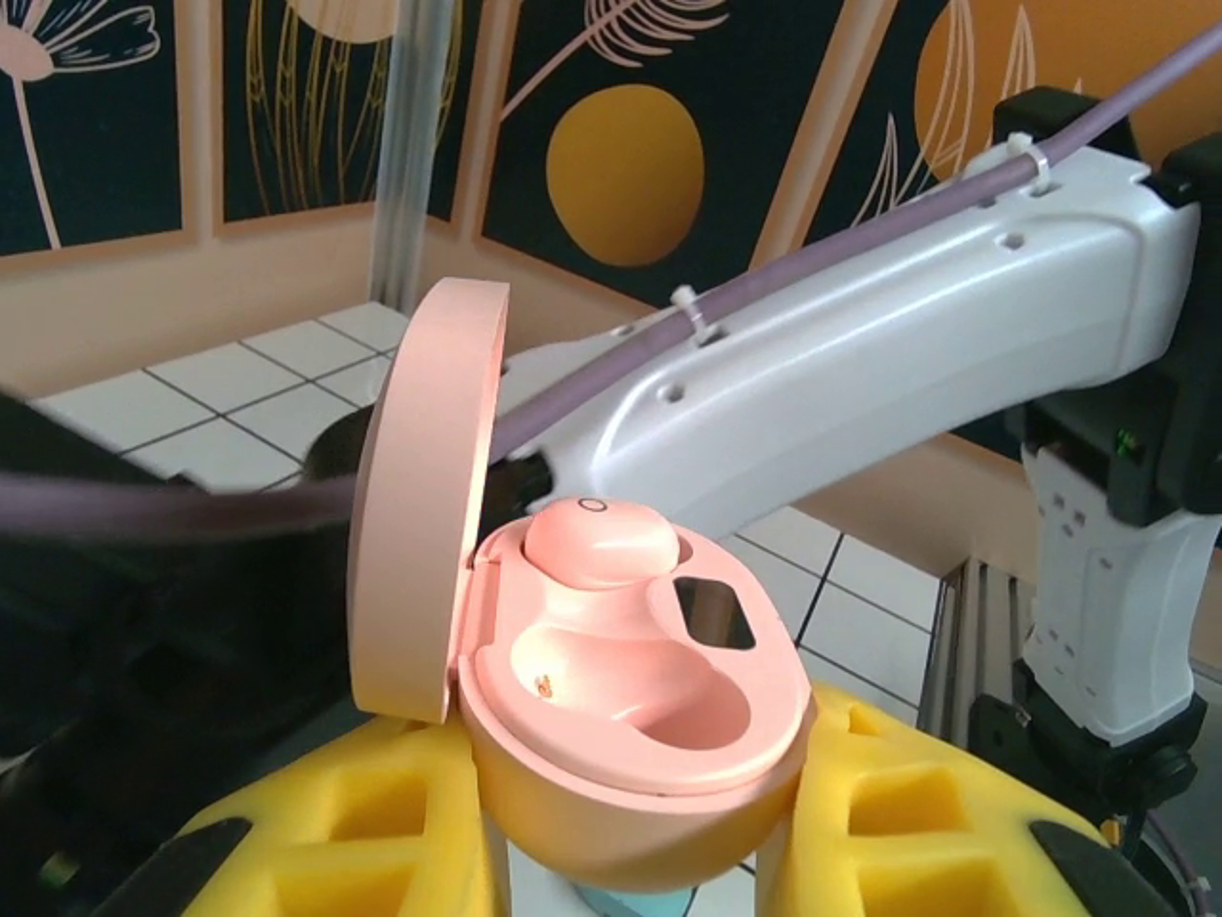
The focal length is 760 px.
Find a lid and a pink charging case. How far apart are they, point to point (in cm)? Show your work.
Lid: at (430, 428), depth ≈ 7.1 cm
Pink charging case: at (617, 660), depth ≈ 8.4 cm
Gap in the image plane ≈ 3.1 cm
Depth gap = 8.4 - 7.1 = 1.3 cm
Distance = sqrt(gap in the image plane^2 + depth gap^2) = sqrt(3.1^2 + 1.3^2) = 3.4 cm
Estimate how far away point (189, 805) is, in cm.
18.5
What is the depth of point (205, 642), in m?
0.17
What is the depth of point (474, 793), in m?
0.07
